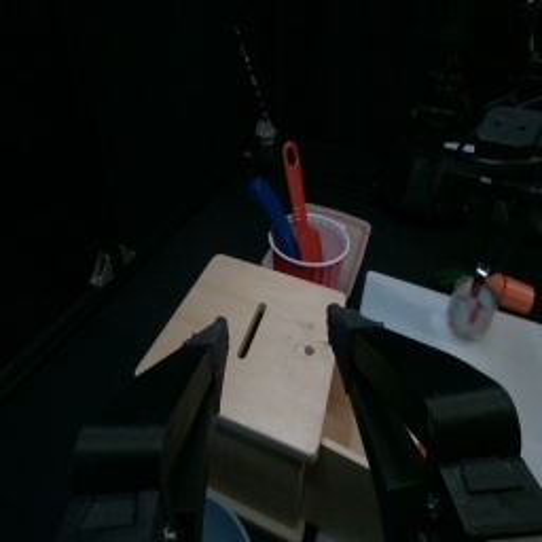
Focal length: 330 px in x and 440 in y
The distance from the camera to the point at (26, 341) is 38.3cm.
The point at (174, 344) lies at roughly 27.1cm from the camera.
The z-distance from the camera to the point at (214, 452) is 26.7cm.
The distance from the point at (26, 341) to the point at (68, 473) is 14.6cm.
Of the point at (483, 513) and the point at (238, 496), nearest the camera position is the point at (483, 513).
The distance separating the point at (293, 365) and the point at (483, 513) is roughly 20.4cm.
